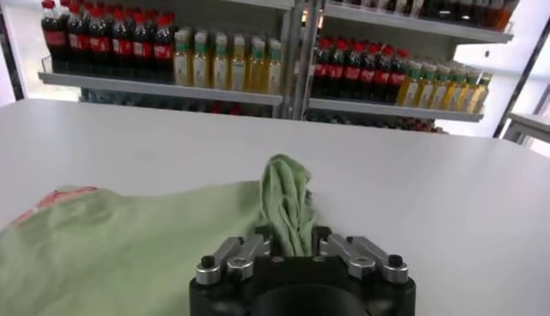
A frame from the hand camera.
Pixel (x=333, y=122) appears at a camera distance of 1403 millimetres.
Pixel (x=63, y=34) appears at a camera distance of 977 millimetres.
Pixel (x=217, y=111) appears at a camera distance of 1253 millimetres.
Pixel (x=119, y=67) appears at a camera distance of 1055 millimetres.
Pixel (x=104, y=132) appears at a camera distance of 479 millimetres.
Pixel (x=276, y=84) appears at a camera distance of 1157 millimetres.
